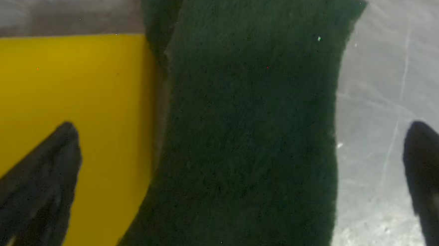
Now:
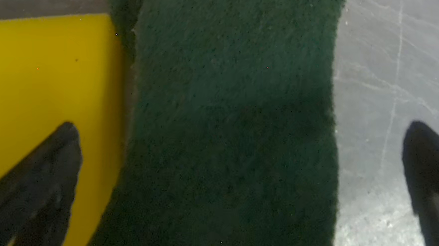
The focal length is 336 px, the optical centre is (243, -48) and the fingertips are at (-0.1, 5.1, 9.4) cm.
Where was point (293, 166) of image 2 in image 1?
[298, 178]
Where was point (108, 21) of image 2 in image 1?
[144, 40]
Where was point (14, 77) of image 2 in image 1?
[66, 85]
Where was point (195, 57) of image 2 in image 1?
[217, 80]
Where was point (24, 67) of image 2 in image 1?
[75, 78]
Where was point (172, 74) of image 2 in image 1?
[197, 93]
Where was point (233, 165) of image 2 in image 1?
[247, 173]
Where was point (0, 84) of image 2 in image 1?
[55, 91]
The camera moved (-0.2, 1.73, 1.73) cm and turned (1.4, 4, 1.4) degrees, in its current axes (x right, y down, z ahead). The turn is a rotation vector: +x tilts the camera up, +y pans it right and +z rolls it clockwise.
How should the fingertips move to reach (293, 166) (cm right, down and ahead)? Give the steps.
In image 1: (298, 178)
Lens distortion: small, but non-square pixels can throw off triangulation
Estimated depth ≈ 10.1 cm
Right of the camera ≈ 1.5 cm
Down from the camera ≈ 6.1 cm
From the fingertips = (right, down, depth) - fingertips = (1.5, 6.1, 10.1) - (-0.1, 5.1, 9.4) = (1.6, 1.0, 0.7) cm
If I closed now, would that point be between the fingertips? maybe
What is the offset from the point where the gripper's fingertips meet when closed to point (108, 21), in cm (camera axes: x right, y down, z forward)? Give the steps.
In image 1: (144, 40)
Lens distortion: small
Without the rotation = (144, 40) rotated by (-1.4, -4, -1.4) degrees = (120, 54)
Parallax in y = 54 - 21 = 33 px
Pixels from centre = 54 - (-48) = 102 px
Depth = (focal length × move down - pixels from centre × move ahead) / parallax = (336 × 1.73 - 102 × 1.73) / 33 = (581.28 - 176.46) / 33 = 404.82 / 33 = 12.3 cm
Right of the camera = (x - centre x) × depth / focal length = (108 - 243) × 12.3 / 336 = -4.9 cm
Down from the camera = (y - centre y) × depth / focal length = (21 - (-48)) × 12.3 / 336 = 2.5 cm
From the fingertips = (right, down, depth) - fingertips = (-4.9, 2.5, 12.3) - (-0.1, 5.1, 9.4) = (-4.8, -2.6, 2.9) cm
If I closed now, would that point be between the fingertips? no
